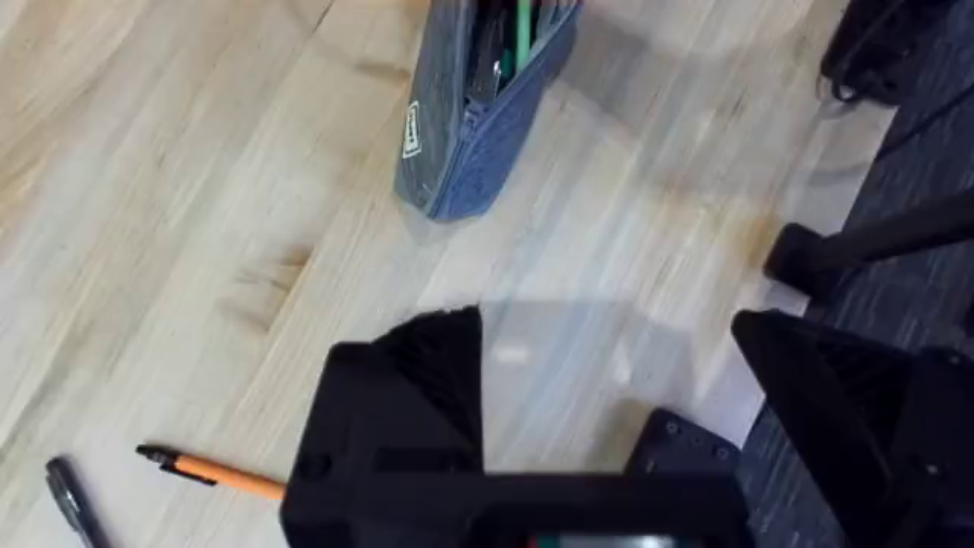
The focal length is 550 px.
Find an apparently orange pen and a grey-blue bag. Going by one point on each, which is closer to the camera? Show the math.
Apparently orange pen: at (184, 465), depth ≈ 41.0 cm
Grey-blue bag: at (464, 136), depth ≈ 35.0 cm
Depths: 35.0 < 41.0
Answer: grey-blue bag
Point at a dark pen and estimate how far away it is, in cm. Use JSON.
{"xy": [63, 481], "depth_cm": 40.8}
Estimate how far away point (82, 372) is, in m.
0.42
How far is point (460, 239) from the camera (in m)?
0.43
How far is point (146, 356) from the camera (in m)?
0.42
